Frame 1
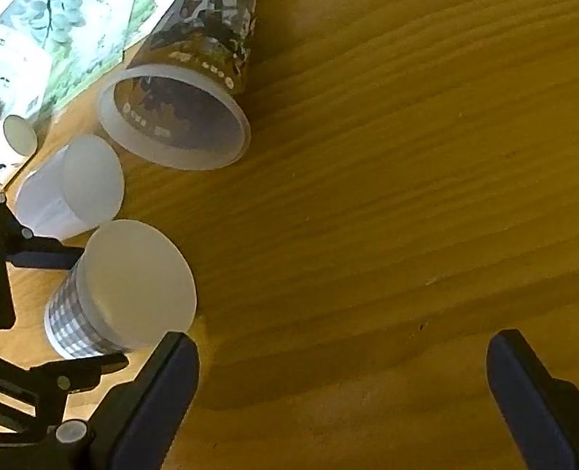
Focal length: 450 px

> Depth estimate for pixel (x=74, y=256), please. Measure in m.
0.241
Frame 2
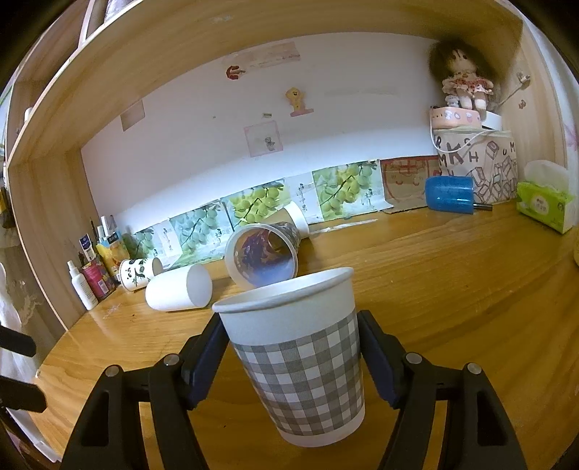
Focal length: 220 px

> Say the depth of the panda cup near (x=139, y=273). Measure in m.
0.366
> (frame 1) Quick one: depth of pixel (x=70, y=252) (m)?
0.238
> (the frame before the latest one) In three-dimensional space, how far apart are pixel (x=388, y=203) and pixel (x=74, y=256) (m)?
0.178
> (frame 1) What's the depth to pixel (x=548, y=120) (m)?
0.177
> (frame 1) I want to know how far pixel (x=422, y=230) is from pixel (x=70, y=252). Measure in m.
0.192
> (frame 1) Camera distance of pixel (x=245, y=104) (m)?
0.274
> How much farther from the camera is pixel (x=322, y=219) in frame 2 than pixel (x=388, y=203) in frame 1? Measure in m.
0.268
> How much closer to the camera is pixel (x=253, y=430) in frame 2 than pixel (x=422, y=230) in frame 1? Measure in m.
0.078
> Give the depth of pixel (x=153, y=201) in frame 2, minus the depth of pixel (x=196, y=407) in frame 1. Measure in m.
0.235
